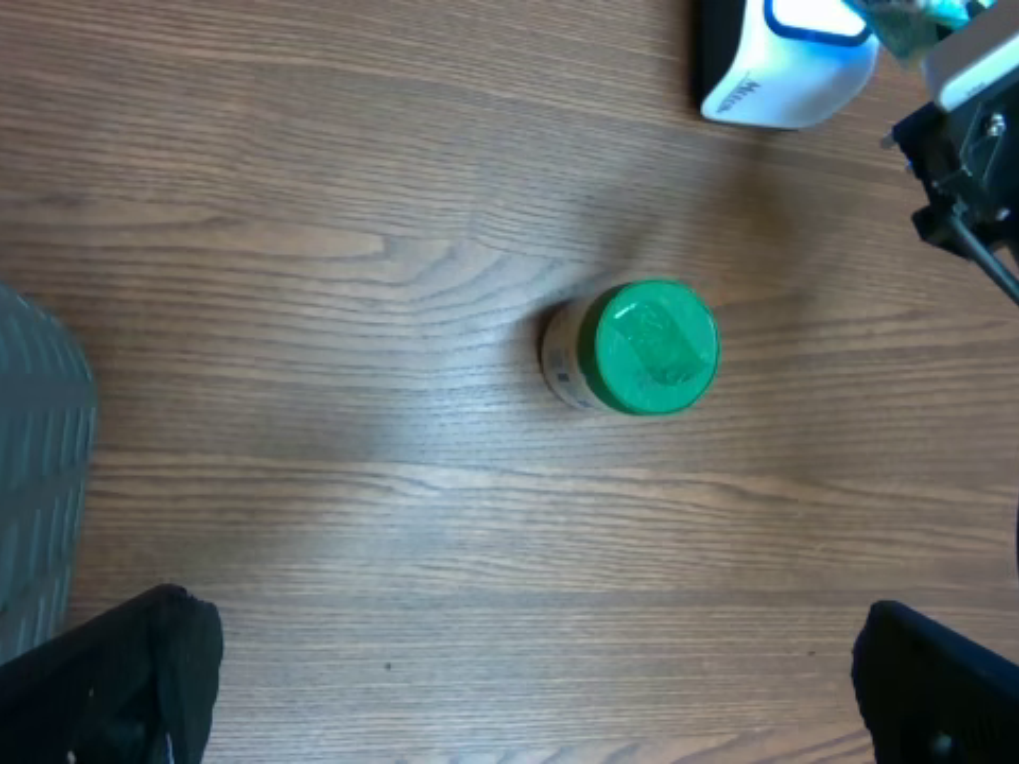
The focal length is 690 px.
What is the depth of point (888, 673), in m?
0.088
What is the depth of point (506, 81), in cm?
39.4
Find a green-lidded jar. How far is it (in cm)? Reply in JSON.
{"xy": [633, 338], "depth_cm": 32.1}
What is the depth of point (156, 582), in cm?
34.3
